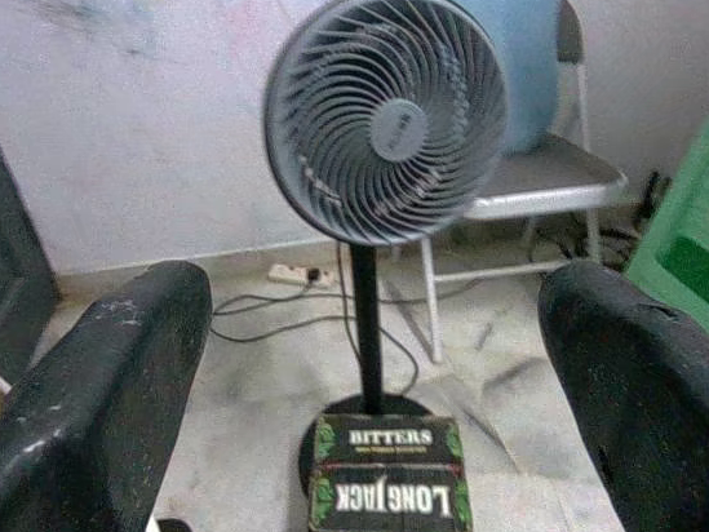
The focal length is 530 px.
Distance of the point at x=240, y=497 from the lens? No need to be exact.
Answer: 914 mm
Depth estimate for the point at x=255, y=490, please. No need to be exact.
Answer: 925 mm
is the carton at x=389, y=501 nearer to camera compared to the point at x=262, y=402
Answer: Yes
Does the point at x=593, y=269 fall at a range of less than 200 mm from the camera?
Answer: Yes
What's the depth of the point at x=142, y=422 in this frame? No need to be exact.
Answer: 68 mm
